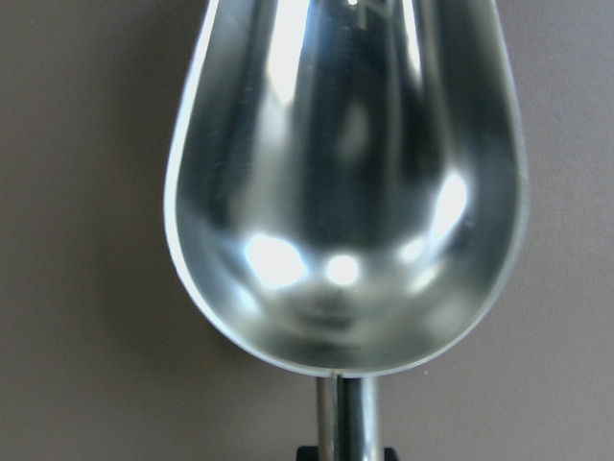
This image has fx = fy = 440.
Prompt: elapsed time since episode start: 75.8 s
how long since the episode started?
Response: It's been 75.8 s since the episode started.

Prompt: How distant is pixel (x=231, y=110) from the empty trough located at (x=346, y=192)? Reply in plain English.
Response: About 0.044 metres.

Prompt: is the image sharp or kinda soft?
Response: It's fairly soft and blurry overall.

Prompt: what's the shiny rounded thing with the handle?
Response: a metal scoop

Prompt: quick q: pixel (x=207, y=438) under 0.3 metres from the cam?
Response: Yes.

Prompt: Find the distance between pixel (x=231, y=110) and the camera. Reply in plain English.
Response: About 0.139 metres.

Prompt: how far away is the empty trough located at (x=346, y=192) from the camera in this shot
Reply in plain English.
Response: 0.139 metres, roughly.

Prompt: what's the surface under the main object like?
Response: It's resting over a plain grey-brown surface.

